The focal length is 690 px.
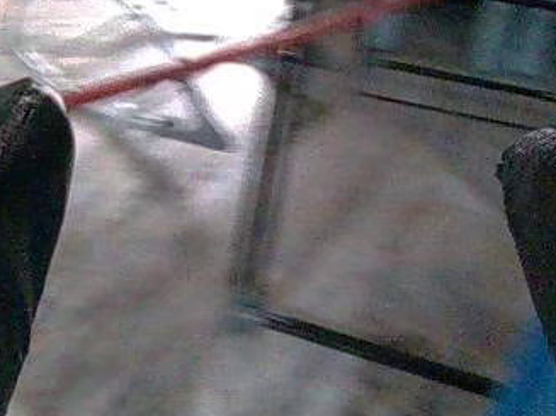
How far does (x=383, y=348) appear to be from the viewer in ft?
3.28

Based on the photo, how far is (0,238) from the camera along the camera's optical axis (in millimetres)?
74

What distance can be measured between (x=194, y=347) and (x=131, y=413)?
0.13 metres

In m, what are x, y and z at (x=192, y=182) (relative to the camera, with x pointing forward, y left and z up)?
(1.257, 0.157, 0.048)

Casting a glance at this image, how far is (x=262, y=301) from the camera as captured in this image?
993 mm

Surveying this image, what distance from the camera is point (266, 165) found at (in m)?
0.92

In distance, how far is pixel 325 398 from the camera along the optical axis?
0.97 metres

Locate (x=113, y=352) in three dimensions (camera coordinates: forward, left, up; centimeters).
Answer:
(98.7, 23.5, -20.4)

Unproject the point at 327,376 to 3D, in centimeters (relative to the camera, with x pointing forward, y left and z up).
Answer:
(98.9, -6.6, -23.1)

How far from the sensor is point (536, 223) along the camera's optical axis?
0.10 meters

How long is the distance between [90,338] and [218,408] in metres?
0.21

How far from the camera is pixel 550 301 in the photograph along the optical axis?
0.10 metres

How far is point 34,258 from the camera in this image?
86 mm

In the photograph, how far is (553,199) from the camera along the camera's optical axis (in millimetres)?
94

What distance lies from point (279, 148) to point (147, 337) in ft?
1.12
